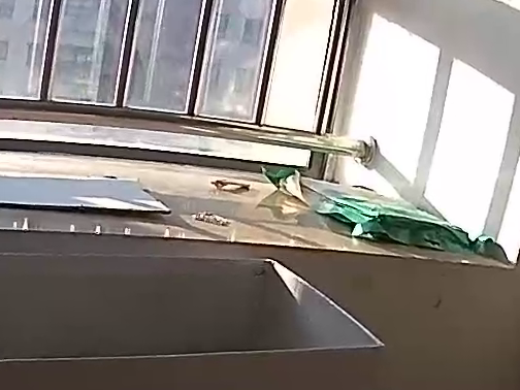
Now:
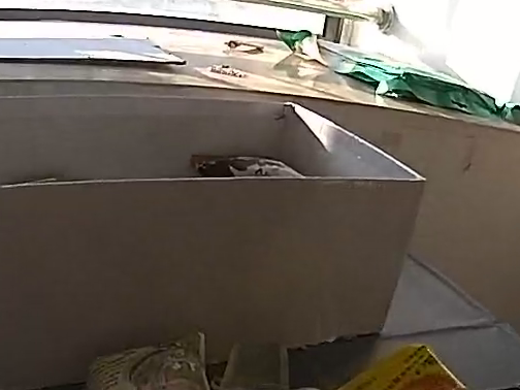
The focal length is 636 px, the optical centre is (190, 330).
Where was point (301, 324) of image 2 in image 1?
out of view
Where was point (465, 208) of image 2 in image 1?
[437, 344]
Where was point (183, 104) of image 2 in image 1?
[167, 264]
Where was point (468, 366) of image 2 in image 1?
out of view
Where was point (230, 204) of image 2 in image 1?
[198, 378]
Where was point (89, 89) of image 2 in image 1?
[80, 241]
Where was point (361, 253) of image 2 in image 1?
out of view
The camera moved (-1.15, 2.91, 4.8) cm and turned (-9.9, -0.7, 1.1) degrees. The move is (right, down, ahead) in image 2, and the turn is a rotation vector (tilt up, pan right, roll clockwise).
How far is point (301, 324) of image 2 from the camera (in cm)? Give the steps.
In image 1: out of view, so can't triangulate
Depth by eye ≈ 40.9 cm
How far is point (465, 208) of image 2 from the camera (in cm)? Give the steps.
In image 1: (437, 344)
Lens distortion: too large to triangulate
Depth by eye ≈ 76.6 cm
